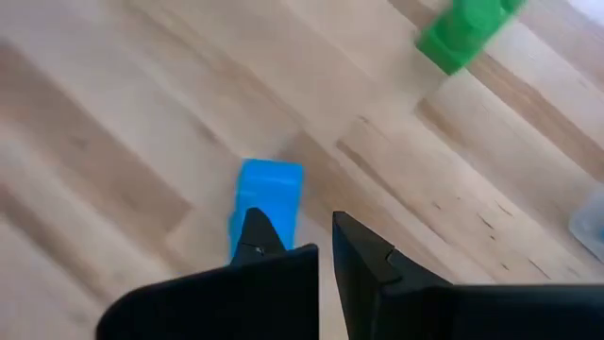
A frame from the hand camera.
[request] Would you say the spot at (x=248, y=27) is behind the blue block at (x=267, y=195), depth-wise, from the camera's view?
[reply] Yes
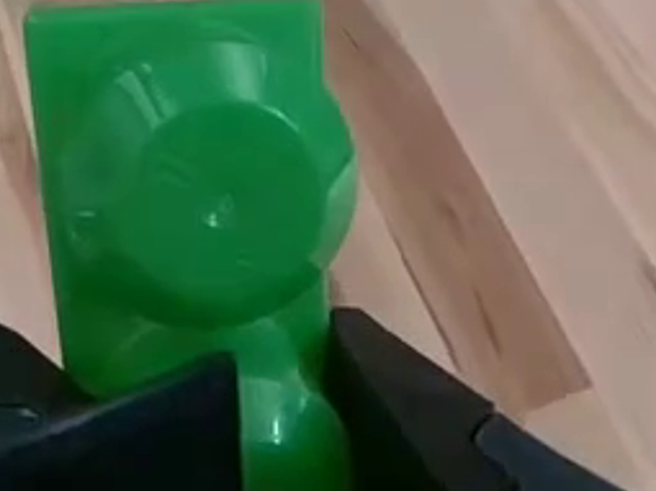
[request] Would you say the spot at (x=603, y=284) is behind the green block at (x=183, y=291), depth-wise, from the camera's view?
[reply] Yes
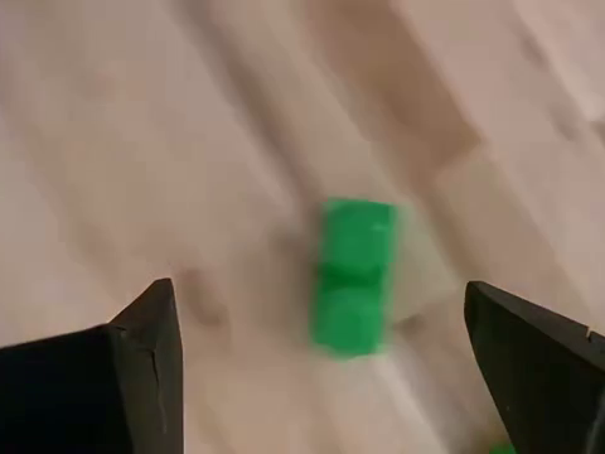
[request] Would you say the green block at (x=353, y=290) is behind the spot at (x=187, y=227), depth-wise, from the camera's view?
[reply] No
